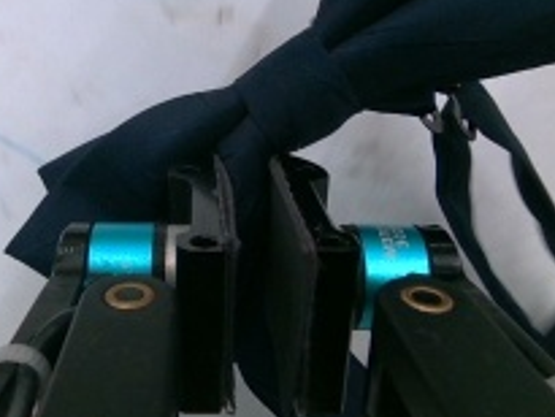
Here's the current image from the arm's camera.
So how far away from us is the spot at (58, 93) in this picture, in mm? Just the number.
158
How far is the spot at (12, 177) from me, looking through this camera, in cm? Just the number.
15.5
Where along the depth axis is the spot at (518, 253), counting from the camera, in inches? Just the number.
6.0
